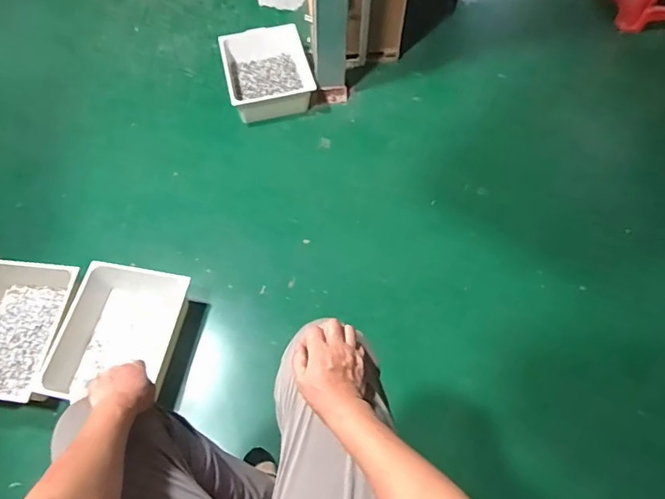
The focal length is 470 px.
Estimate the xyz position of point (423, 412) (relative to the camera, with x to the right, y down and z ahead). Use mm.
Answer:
(246, 451, 1326)

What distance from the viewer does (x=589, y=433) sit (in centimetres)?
118.2

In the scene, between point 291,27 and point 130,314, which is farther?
point 291,27

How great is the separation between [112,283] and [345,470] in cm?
96.6

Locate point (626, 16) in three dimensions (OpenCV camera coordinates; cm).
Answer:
(110.5, -88.6, 189.5)

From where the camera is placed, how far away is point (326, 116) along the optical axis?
168.6cm

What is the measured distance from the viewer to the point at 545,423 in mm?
1236

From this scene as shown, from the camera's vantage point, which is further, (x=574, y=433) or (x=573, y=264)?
(x=573, y=264)

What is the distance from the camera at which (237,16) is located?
2090mm

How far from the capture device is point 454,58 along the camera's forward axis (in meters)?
1.883

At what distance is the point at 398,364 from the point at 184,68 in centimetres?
139.3

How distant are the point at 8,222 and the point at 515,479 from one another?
167.3 cm

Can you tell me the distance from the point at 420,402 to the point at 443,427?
0.278 ft

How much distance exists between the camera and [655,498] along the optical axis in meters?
1.065

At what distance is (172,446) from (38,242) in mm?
1037

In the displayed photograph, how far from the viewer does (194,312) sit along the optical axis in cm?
128.4

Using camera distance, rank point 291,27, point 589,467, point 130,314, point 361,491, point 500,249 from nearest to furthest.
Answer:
point 361,491 < point 589,467 < point 130,314 < point 500,249 < point 291,27

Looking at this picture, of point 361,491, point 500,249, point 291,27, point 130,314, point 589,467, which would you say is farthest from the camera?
point 291,27

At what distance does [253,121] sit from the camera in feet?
5.378

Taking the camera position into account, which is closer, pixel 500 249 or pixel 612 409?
pixel 612 409

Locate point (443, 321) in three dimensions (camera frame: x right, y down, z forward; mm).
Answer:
(314, 207, 1385)

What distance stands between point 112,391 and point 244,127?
121.2 cm

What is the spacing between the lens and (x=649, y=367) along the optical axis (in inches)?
45.74
